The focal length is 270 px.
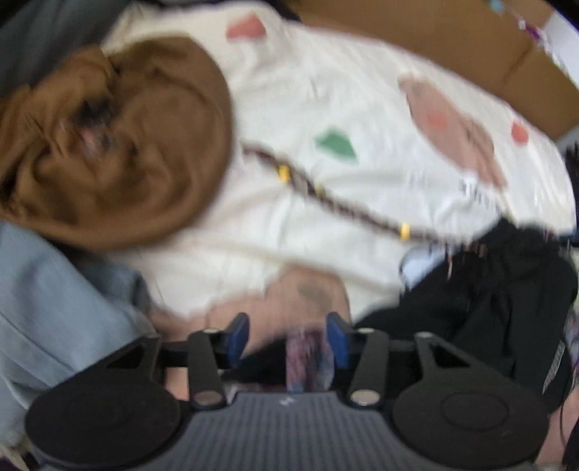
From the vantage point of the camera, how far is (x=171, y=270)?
0.736ft

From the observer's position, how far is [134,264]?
0.705 feet

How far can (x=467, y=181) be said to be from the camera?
301 millimetres

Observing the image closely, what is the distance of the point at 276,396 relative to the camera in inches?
2.37

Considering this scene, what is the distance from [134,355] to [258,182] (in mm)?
219

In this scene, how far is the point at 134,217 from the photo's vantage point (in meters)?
0.21

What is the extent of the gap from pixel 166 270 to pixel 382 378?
0.21m

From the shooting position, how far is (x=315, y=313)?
0.771 ft

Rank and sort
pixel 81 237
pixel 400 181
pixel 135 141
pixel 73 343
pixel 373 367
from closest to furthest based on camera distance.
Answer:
pixel 373 367, pixel 73 343, pixel 81 237, pixel 135 141, pixel 400 181

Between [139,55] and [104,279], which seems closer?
[104,279]

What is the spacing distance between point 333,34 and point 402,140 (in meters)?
0.27

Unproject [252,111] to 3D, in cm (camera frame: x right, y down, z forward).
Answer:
(-4.2, -17.6, 29.0)

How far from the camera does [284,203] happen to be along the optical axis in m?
0.26

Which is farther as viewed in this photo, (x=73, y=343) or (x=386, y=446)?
(x=73, y=343)

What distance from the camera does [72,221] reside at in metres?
0.18

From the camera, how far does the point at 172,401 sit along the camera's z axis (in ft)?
0.18

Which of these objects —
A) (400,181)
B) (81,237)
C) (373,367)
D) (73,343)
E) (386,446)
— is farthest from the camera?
(400,181)

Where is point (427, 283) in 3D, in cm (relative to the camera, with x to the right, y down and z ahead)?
(13.6, 2.6, 23.3)

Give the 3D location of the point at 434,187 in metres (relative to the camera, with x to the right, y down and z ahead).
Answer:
(0.185, -0.086, 0.292)

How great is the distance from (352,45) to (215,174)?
1.200 feet

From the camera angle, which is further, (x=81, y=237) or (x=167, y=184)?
(x=167, y=184)

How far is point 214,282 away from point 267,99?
235 mm

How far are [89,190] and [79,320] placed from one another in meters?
0.11
